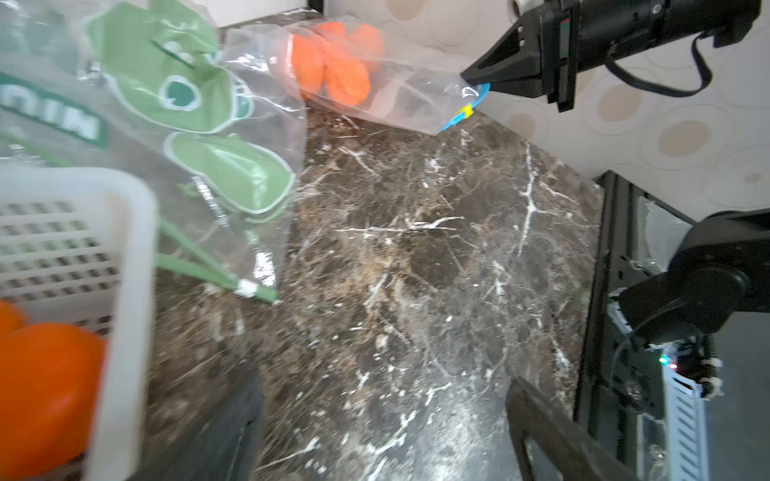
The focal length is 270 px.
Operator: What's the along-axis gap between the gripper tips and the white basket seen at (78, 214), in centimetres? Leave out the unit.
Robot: 9.4
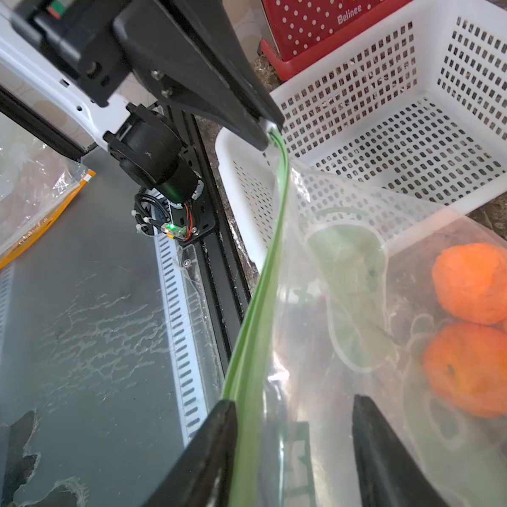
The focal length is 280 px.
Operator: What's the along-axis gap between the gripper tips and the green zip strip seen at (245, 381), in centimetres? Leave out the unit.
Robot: 0.7
